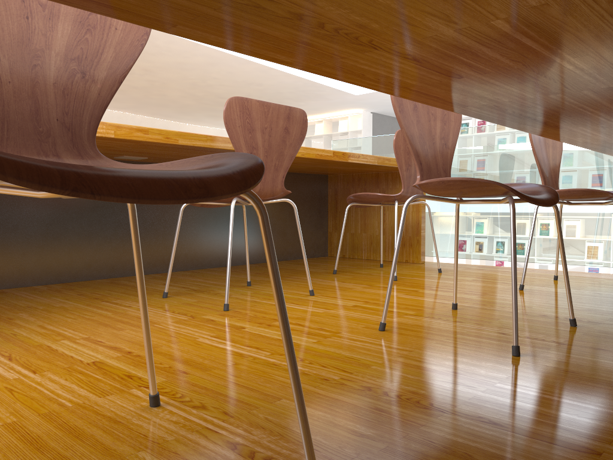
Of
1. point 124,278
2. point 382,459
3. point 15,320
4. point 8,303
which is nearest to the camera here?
point 382,459

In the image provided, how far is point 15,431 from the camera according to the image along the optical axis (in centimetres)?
78

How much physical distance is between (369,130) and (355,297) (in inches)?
370

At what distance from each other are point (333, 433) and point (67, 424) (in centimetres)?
41

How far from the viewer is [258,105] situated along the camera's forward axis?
5.82 feet

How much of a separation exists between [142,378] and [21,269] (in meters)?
1.47

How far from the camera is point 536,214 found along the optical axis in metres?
2.14

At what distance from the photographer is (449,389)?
0.96 meters

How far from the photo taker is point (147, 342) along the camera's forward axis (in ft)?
2.80

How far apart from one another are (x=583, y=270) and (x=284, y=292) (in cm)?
856

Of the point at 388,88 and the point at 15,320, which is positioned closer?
the point at 388,88

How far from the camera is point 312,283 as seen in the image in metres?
2.32

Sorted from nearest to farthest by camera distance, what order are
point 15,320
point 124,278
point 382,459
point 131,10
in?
point 131,10 < point 382,459 < point 15,320 < point 124,278

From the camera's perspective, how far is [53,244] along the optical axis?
2.30 m

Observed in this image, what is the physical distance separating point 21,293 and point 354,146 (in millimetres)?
2232

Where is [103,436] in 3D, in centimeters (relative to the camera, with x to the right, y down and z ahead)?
(-29, 30, 76)

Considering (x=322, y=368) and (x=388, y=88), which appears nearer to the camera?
(x=388, y=88)

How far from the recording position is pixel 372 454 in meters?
0.71

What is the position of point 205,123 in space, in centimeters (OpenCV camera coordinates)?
(-239, -251, 1256)

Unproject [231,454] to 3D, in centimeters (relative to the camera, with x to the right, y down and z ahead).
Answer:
(-10, 30, 71)

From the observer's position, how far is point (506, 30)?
0.68 metres

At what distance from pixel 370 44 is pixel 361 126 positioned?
10720mm

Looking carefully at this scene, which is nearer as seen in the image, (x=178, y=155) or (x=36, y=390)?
(x=36, y=390)
